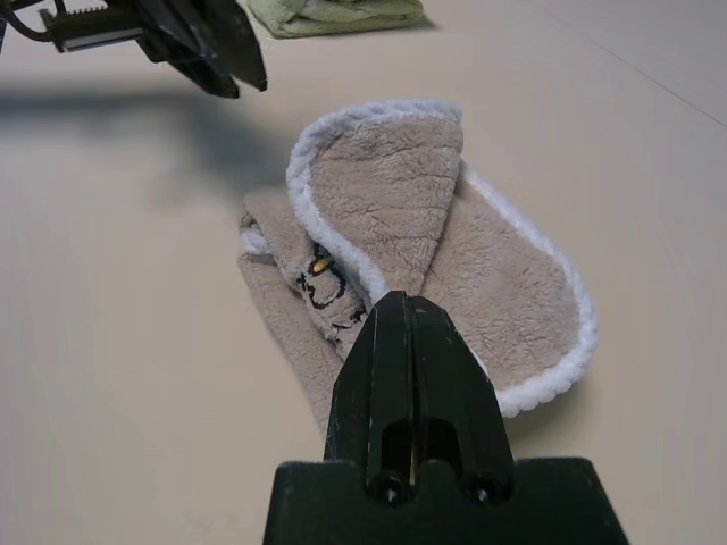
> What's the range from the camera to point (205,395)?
0.177 metres
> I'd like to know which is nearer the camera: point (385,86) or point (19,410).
point (19,410)
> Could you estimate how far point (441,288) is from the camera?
0.172 metres
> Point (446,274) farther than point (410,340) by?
0.079 metres
